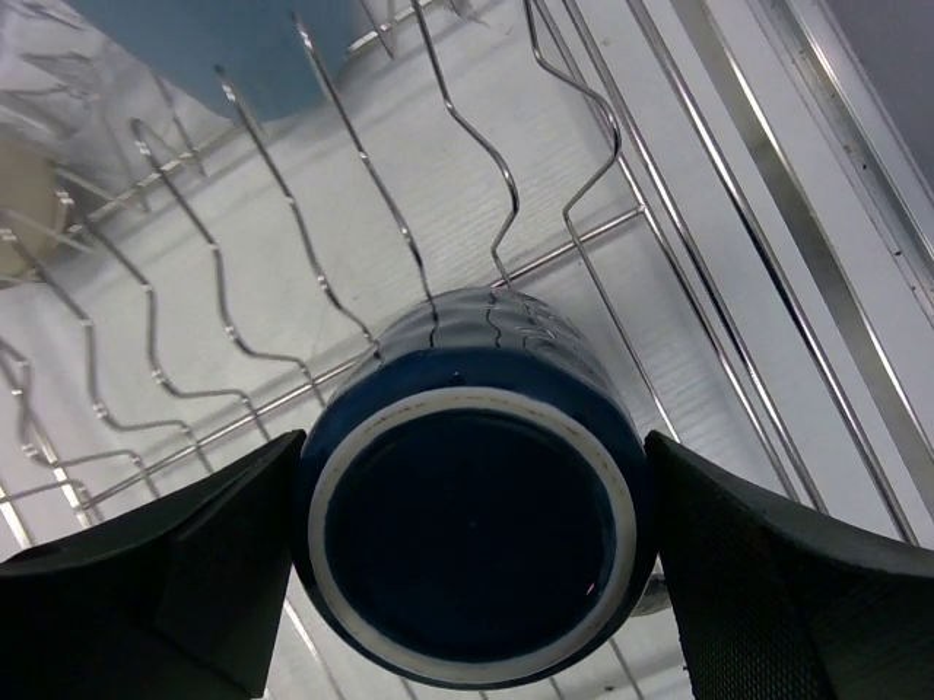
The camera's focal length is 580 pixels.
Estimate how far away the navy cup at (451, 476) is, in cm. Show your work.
True size: about 7.3 cm
Endpoints: (340, 388), (626, 616)
Size in the image = sqrt((626 - 340)^2 + (616 - 388)^2) = 366 px
Distance = focal length * true size / size in the image = 580 * 7.3 / 366 = 11.6 cm
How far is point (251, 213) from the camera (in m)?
0.26
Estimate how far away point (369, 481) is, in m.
0.11
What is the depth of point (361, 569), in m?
0.11
